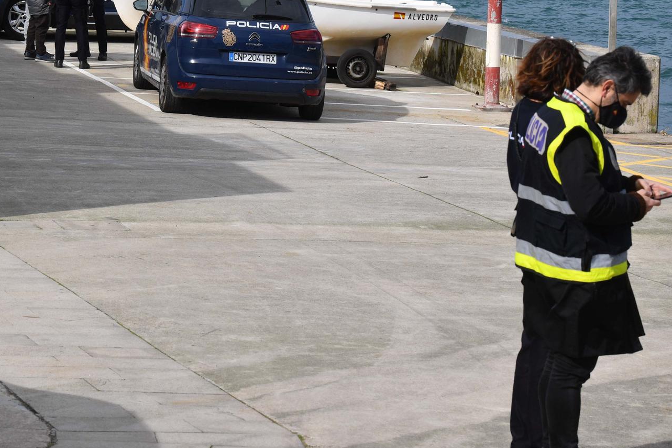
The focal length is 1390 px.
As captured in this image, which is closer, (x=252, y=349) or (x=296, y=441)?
(x=296, y=441)

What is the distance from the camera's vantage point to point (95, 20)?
20022 mm

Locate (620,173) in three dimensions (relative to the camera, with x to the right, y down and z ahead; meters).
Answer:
(1.03, -0.18, 5.04)

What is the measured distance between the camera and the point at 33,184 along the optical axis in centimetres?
1106

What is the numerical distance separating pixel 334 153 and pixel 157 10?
4032 millimetres

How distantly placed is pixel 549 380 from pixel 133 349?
7.92ft

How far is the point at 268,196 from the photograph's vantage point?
11.2m

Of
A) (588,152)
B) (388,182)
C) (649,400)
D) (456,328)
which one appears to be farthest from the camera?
(388,182)

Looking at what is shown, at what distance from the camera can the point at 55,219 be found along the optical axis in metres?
9.86

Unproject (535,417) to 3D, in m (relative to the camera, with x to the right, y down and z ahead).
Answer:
(0.78, 0.75, 5.44)

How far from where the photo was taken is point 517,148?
534cm

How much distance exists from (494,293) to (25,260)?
288 centimetres

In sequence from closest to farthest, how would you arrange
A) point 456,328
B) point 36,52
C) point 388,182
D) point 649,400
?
point 649,400, point 456,328, point 388,182, point 36,52

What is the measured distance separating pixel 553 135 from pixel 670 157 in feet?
35.7

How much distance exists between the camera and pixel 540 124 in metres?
5.14

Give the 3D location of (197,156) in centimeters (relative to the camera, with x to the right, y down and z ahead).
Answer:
(-130, -63, 1304)

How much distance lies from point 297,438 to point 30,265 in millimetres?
3302

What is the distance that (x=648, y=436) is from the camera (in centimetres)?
594

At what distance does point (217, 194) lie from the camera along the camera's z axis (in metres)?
11.2

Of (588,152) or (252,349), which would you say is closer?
(588,152)

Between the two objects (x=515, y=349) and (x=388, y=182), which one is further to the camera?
(x=388, y=182)

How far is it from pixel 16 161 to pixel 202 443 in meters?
6.98

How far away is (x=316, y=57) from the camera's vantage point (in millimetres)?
15647
